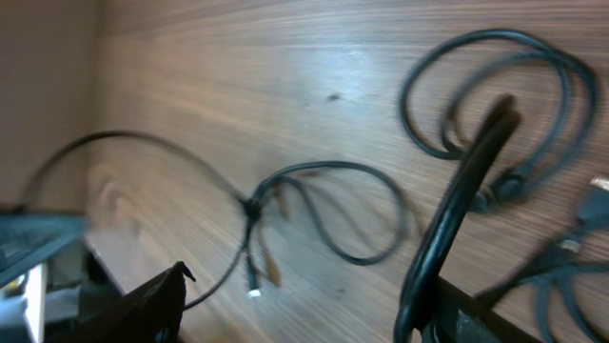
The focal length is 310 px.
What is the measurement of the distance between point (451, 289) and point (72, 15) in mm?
878

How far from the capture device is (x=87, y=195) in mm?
784

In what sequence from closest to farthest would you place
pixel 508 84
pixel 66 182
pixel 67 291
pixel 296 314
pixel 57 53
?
pixel 508 84, pixel 296 314, pixel 57 53, pixel 66 182, pixel 67 291

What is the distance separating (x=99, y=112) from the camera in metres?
0.711

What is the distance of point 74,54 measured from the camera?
68.9 centimetres

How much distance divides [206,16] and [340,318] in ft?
1.344

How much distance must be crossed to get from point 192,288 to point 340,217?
29.4 cm

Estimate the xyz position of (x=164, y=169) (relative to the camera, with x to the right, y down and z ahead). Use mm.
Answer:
(-227, -3, 509)

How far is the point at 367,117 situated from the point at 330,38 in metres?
0.088

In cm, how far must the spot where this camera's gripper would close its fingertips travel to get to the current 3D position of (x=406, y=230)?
17.5

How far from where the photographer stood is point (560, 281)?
0.610 feet

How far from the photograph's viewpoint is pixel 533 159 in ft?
0.634

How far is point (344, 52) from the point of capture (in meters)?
0.281

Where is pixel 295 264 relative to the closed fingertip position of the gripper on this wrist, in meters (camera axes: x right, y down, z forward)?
(-0.006, 0.064, 0.231)

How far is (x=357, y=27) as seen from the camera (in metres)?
0.272

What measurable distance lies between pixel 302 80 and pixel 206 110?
0.571 feet

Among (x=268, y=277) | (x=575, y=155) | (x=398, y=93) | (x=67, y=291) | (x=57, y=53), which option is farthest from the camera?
(x=67, y=291)

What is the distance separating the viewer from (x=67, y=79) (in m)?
0.693

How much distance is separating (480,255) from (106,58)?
2.579 feet

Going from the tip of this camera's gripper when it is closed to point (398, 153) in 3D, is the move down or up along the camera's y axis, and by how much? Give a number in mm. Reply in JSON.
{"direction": "up", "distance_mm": 49}

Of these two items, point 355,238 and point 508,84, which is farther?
point 355,238

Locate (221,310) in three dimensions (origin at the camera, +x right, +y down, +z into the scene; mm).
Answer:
(-108, 188, 414)

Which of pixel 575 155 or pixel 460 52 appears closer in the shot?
pixel 575 155

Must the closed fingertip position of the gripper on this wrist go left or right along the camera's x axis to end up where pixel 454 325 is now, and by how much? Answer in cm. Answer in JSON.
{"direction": "right", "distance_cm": 3.6}

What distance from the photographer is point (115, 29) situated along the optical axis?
636 mm

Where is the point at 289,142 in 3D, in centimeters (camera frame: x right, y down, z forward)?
(-1.2, -3.0, 32.7)

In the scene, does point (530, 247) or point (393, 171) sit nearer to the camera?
point (530, 247)
